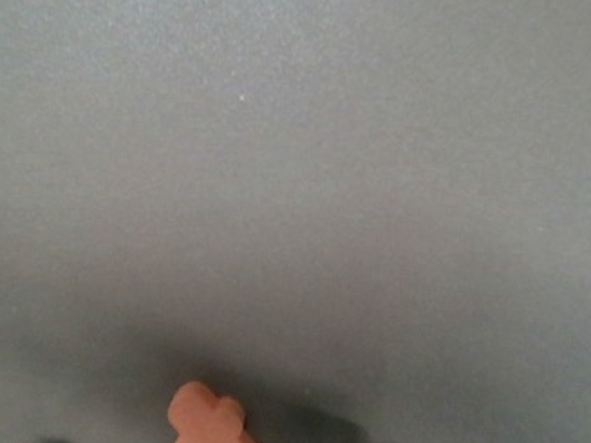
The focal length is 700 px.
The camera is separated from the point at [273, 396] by 0.157 m.
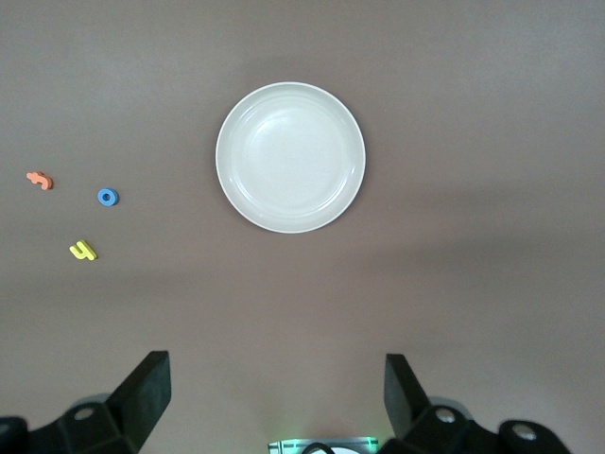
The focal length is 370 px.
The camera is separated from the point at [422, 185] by 0.516 m.
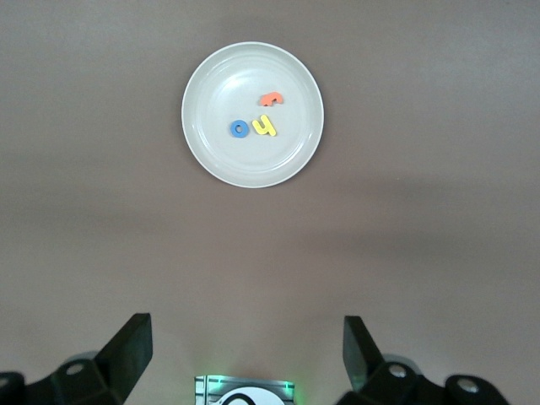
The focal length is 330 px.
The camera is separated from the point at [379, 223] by 0.525 m.
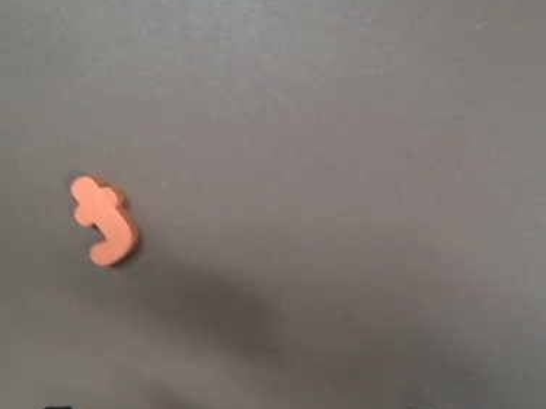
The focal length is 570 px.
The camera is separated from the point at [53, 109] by 0.199 m.
